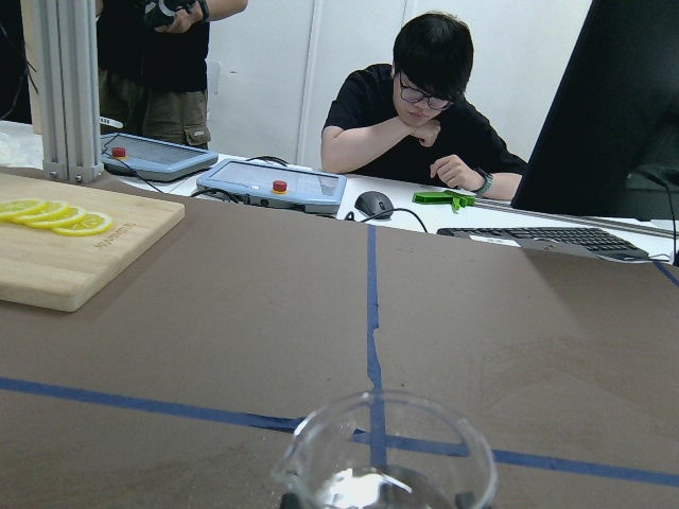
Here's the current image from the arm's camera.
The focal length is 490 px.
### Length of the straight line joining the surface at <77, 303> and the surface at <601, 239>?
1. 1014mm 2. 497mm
1

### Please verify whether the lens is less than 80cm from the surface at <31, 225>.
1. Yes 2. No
1

